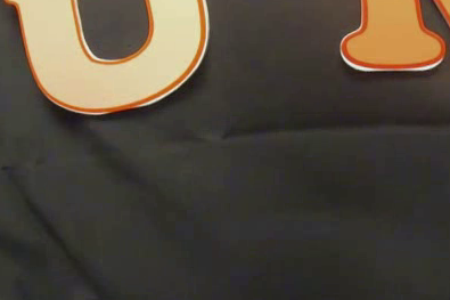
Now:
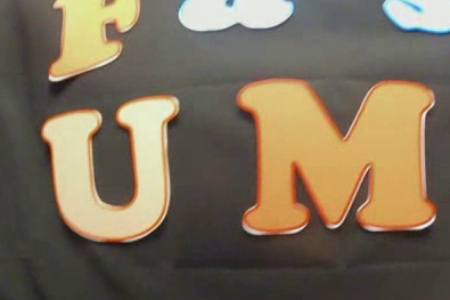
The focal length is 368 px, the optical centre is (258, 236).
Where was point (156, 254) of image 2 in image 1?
[194, 121]
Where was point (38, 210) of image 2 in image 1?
[12, 97]
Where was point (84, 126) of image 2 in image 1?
out of view
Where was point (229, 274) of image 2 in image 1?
[321, 141]
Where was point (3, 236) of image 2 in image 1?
out of view
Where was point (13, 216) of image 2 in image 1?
out of view
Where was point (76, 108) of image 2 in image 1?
out of view
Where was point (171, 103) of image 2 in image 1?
out of view
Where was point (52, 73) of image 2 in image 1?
out of view
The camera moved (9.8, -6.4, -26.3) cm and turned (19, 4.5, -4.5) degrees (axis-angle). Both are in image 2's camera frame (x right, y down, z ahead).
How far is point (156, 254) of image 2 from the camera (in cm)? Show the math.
Match in image 1: (194, 121)
Lens distortion: too large to triangulate
Depth by eye: about 70.5 cm
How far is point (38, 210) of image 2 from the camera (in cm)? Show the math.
Match in image 1: (12, 97)
Lens distortion: too large to triangulate
Depth by eye: about 72.7 cm
